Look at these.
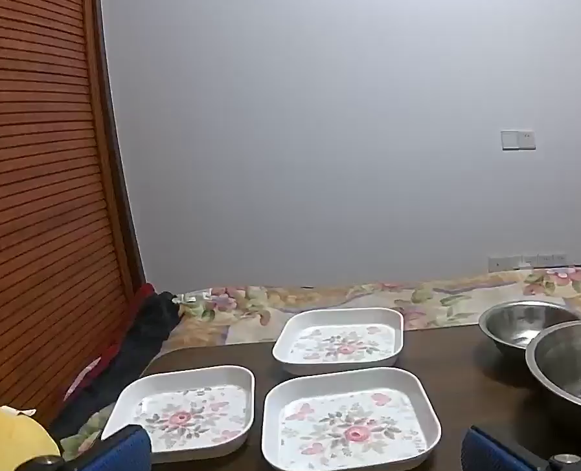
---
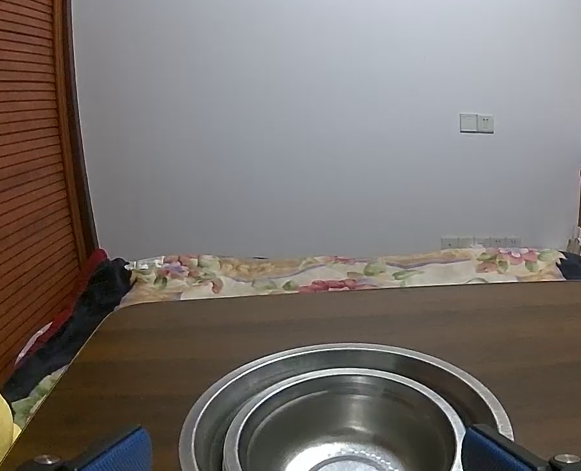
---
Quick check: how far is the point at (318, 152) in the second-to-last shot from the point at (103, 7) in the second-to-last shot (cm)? 135 centimetres
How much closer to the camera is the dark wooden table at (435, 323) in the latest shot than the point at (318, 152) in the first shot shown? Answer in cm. 166 centimetres
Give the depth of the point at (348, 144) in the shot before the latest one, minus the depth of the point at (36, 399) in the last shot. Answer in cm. 140 centimetres
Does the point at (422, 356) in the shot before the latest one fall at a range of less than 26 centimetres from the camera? no
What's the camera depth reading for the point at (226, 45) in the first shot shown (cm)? 212 centimetres
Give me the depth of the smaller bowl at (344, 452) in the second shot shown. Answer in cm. 28 centimetres
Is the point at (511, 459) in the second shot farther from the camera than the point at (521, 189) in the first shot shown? no
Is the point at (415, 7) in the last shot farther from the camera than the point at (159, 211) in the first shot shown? no
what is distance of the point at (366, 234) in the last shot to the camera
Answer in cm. 225 centimetres
